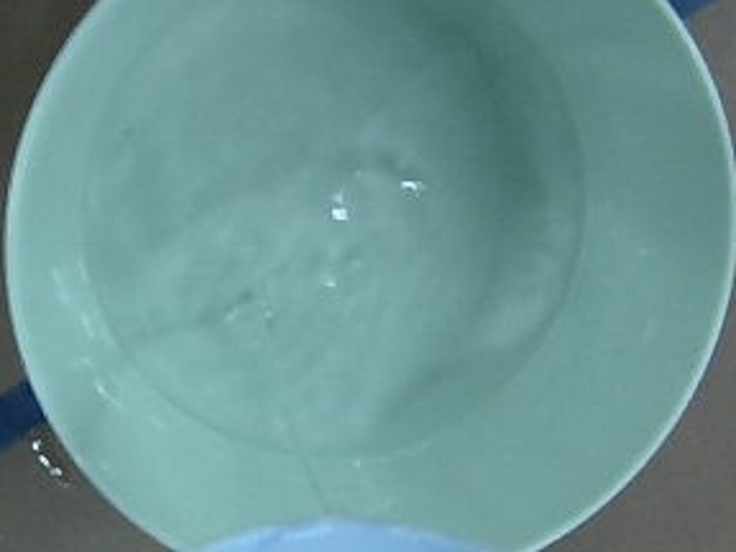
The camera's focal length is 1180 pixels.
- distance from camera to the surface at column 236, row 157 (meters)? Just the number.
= 0.222
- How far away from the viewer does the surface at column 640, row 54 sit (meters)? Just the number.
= 0.200
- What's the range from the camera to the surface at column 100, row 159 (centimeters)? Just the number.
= 21.0
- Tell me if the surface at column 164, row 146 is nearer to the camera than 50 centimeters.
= yep
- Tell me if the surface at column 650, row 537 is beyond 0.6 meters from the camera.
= nope
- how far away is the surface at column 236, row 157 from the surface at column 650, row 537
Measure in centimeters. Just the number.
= 12.4
